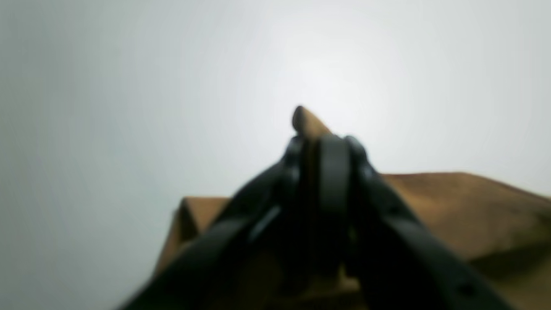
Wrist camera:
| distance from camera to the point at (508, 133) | 8 inches |
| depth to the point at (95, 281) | 6 inches |
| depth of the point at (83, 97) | 7 inches |
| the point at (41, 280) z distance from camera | 6 inches |
